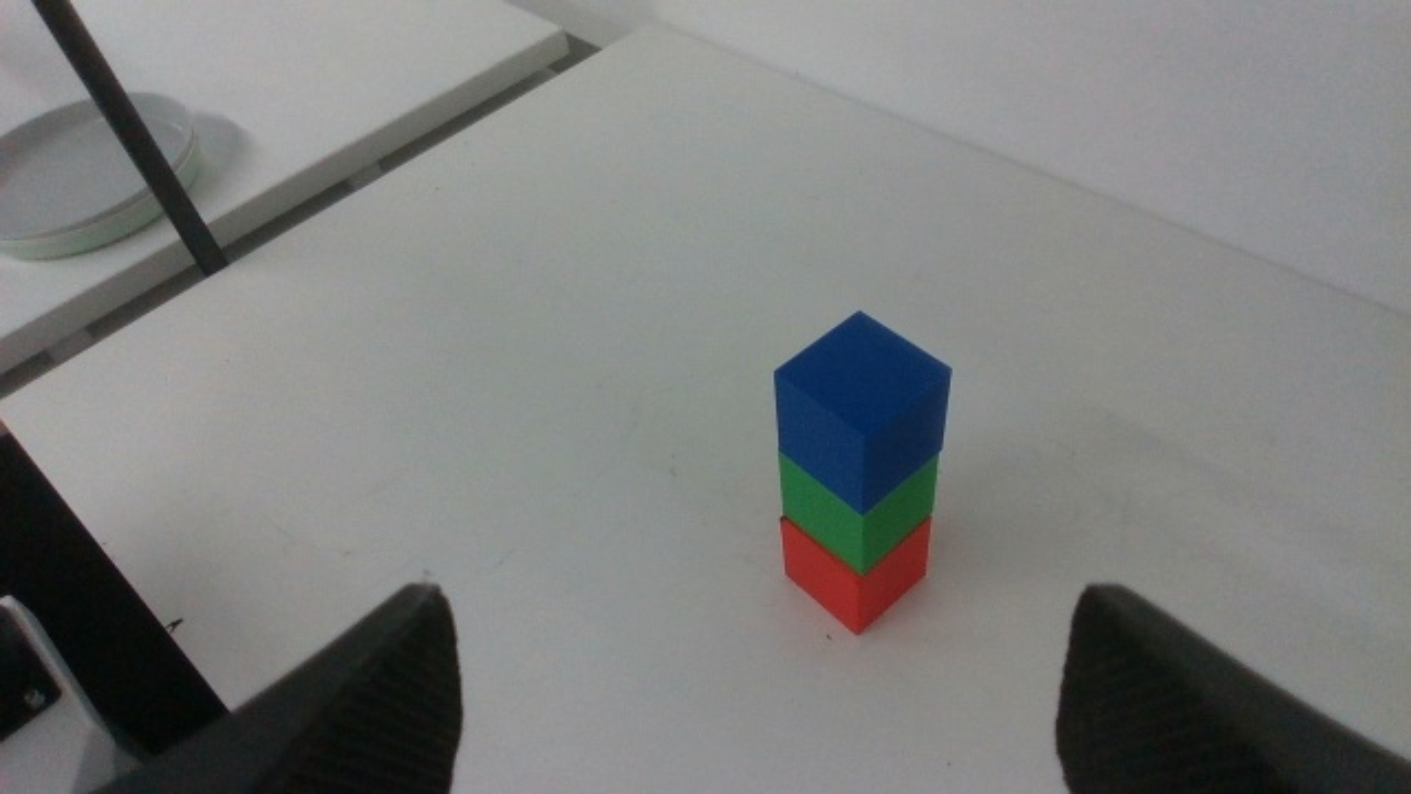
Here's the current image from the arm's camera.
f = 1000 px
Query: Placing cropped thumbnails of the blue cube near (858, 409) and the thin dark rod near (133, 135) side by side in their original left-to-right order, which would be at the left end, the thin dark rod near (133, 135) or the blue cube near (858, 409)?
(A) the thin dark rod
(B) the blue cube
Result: A
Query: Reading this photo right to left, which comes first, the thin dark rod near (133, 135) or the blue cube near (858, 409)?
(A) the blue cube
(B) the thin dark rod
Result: A
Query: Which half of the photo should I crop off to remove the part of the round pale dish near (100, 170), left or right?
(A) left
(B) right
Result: A
